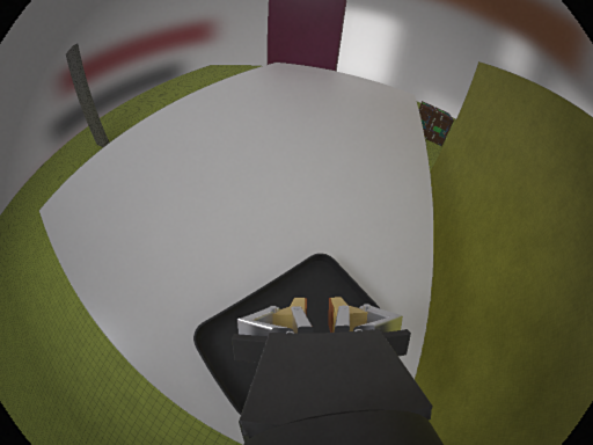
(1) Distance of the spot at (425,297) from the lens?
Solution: approx. 27.9 centimeters
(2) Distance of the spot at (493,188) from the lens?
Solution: approx. 54.9 centimeters
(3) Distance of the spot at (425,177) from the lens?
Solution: approx. 47.1 centimeters
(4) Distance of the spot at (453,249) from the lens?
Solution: approx. 75.5 centimeters
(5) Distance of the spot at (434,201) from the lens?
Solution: approx. 115.6 centimeters
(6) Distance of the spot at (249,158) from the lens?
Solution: approx. 46.1 centimeters
